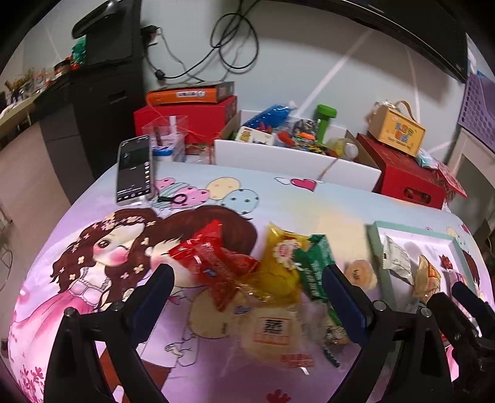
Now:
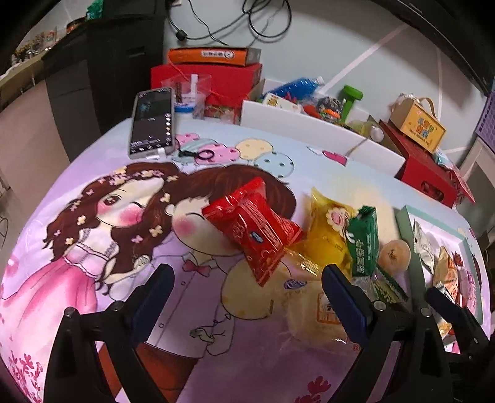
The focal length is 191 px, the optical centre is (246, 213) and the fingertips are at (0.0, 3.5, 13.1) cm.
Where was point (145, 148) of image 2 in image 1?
[129, 196]
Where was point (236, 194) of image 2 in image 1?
[196, 237]
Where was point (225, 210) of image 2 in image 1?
[185, 251]
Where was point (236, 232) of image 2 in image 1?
[194, 269]
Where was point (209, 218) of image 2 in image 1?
[175, 258]
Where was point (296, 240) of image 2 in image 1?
[252, 271]
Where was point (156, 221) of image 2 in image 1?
[139, 260]
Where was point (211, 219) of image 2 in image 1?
[177, 259]
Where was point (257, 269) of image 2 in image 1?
[216, 297]
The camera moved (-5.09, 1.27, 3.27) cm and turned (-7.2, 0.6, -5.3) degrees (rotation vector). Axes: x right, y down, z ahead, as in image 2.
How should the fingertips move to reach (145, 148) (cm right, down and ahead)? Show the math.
Same point in image 1: (129, 196)
Lens distortion: too large to triangulate
Depth ≈ 24.8 cm
Right of the camera ≈ -15.3 cm
Down from the camera ≈ -9.8 cm
From the fingertips = (right, down, depth) - fingertips = (-15.3, -9.8, 24.8) - (0.0, 3.5, 13.1) = (-15.3, -13.3, 11.7) cm
Between the fingers? no
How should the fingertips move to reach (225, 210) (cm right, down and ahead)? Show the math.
Same point in image 1: (185, 251)
Lens distortion: too large to triangulate
Depth ≈ 15.7 cm
Right of the camera = (x - centre x) × depth / focal length = (225 - 246) × 15.7 / 191 = -1.7 cm
Down from the camera = (y - centre y) × depth / focal length = (210 - 213) × 15.7 / 191 = -0.2 cm
From the fingertips = (right, down, depth) - fingertips = (-1.7, -0.2, 15.7) - (0.0, 3.5, 13.1) = (-1.7, -3.7, 2.6) cm
Between the fingers? no
